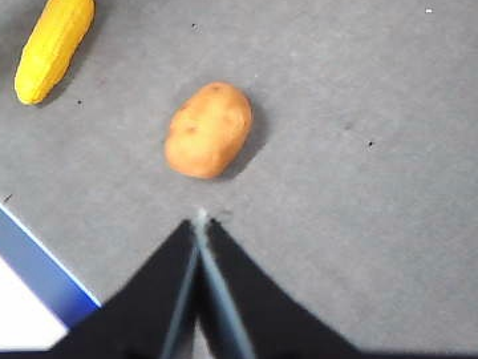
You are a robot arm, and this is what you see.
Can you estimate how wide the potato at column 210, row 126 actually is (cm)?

I'd estimate 6.1 centimetres.

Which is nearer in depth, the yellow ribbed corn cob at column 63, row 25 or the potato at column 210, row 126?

the potato

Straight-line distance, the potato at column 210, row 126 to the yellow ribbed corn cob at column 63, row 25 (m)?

About 0.193 metres apart.

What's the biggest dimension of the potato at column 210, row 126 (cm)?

About 8.6 centimetres.

